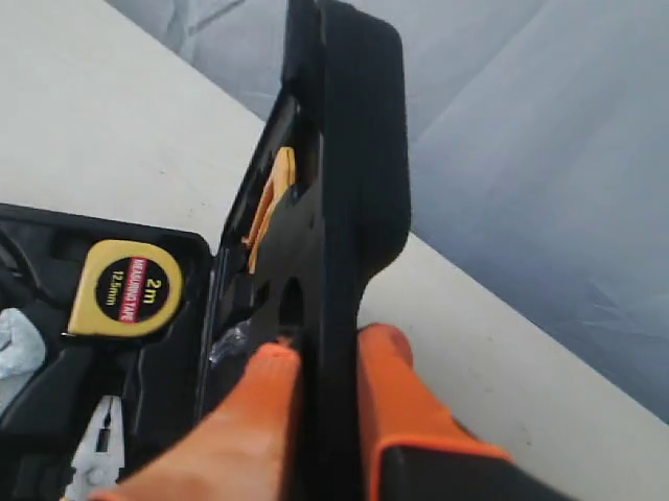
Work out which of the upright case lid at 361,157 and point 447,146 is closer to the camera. upright case lid at 361,157
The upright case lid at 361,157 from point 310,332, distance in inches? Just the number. 1.6
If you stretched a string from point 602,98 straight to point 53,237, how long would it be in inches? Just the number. 15.0
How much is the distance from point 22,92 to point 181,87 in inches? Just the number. 4.2
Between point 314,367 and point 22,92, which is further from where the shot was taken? point 22,92
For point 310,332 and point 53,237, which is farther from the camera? point 53,237
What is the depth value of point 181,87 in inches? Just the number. 15.7
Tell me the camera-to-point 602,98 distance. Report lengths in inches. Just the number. 14.9
